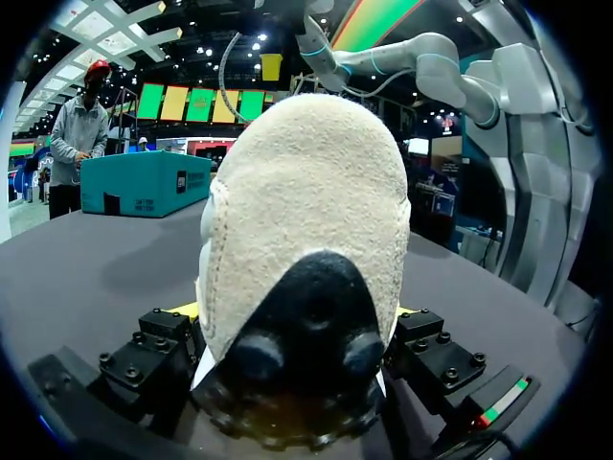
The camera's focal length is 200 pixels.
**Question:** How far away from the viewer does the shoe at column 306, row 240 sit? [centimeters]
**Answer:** 5 cm

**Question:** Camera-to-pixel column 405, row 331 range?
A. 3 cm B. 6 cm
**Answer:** B

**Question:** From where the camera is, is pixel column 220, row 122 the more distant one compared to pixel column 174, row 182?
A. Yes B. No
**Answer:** A

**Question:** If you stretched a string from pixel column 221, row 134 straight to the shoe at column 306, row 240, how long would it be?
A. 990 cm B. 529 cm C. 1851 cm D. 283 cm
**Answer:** B

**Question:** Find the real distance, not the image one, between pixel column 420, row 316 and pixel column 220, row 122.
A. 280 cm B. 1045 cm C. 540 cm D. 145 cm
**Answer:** C

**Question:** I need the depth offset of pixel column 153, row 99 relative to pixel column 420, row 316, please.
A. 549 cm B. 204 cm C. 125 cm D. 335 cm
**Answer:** D

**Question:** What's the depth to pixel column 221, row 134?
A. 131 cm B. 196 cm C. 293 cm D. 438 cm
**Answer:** D

